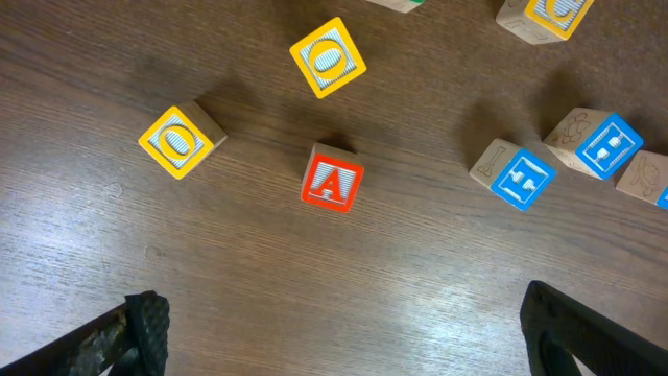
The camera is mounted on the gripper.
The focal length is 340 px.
Input: Pushing the cube at x=508, y=170 away from the block at x=326, y=53: right or left, camera view?
Output: Right.
Input: Turned a quarter turn counterclockwise, would the cube at x=508, y=170 sit above the block at x=326, y=53 in the picture?
Output: Yes.
Input: When handing tools across in bottom-to-top image order, which of the block at x=326, y=53 or the cube at x=508, y=170 passes over first?
Output: The cube.
Input: In top-left-origin pixel coordinates, would checking whether the y of the cube at x=508, y=170 is below the y of the block at x=326, y=53 numerically return true?
Output: No.
